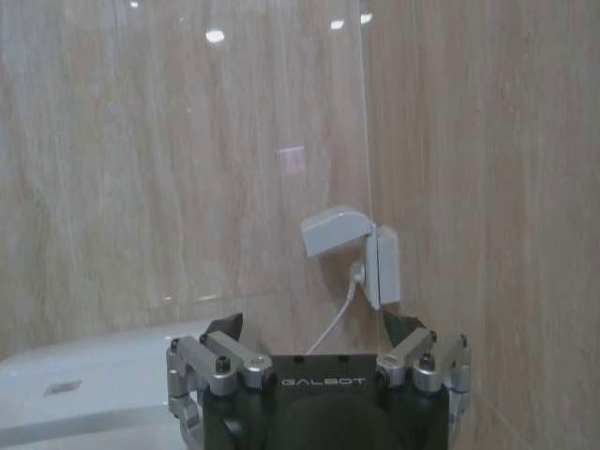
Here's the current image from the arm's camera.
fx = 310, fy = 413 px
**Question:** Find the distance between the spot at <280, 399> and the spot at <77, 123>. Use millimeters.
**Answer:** 679 mm

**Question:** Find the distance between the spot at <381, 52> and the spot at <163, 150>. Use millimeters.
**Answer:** 434 mm

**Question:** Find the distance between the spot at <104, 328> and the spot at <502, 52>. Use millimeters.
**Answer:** 736 mm

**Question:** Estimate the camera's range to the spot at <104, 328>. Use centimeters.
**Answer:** The depth is 62.3 cm.

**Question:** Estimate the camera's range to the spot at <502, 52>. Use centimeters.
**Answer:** It's roughly 22.7 cm from the lens.

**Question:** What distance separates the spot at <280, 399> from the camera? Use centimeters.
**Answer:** Approximately 12.2 cm.

